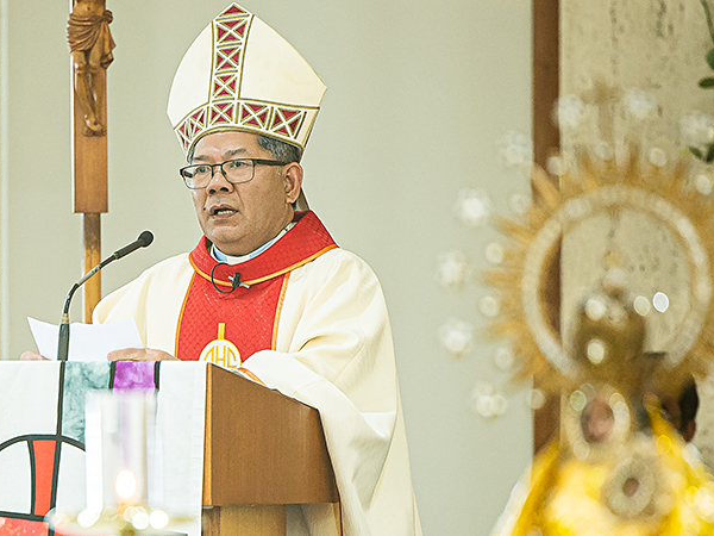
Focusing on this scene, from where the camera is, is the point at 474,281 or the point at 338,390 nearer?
the point at 338,390

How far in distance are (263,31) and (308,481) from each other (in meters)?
1.56

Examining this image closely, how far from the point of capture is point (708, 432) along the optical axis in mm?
7593

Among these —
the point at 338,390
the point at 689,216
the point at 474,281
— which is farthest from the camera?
the point at 474,281

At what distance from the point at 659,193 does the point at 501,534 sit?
0.44 metres

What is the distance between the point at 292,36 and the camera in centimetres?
815

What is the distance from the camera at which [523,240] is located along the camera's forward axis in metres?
2.55

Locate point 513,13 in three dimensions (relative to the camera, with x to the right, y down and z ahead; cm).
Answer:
(54, -88, 802)

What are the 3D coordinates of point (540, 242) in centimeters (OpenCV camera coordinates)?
(20, -3, 254)

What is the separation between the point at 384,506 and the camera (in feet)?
14.7

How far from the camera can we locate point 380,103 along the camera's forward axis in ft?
26.4

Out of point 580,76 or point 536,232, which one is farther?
point 580,76

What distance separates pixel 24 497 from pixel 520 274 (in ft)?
4.33

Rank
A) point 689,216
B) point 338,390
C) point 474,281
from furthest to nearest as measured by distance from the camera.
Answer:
point 474,281, point 338,390, point 689,216

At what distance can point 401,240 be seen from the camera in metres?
7.97

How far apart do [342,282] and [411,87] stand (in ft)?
10.5

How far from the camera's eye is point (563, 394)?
2453 mm

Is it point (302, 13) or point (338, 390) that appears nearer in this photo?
point (338, 390)

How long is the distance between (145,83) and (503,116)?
130 cm

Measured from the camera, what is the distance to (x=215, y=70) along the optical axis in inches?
207

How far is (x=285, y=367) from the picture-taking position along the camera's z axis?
419 centimetres

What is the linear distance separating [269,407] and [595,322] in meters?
1.45

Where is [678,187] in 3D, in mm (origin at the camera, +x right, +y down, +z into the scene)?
(336, -84, 2434)
